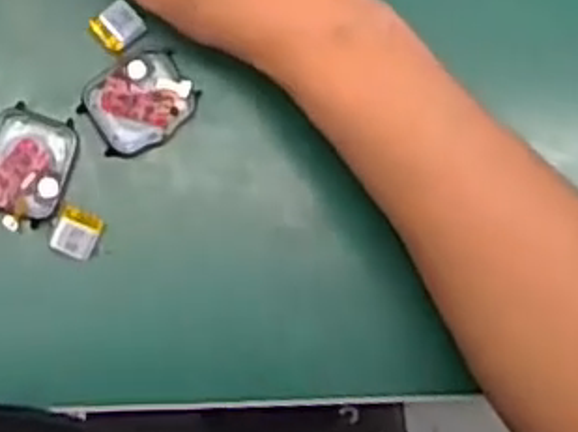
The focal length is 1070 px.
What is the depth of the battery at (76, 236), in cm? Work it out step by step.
Edge pixels: (85, 210), (66, 256)
True size ≈ 2.1 cm
Size in the image = √((85 − 66)² + (256 − 210)²) = 50 px
Depth = focal length × true size ÷ size in the image = 1070 × 2.1 ÷ 50 = 44.9 cm
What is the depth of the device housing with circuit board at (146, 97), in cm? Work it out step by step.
Edge pixels: (105, 152), (194, 85)
True size ≈ 4.9 cm
Size in the image = √((194 − 105)² + (152 − 85)²) = 111 px
Depth = focal length × true size ÷ size in the image = 1070 × 4.9 ÷ 111 = 47.2 cm
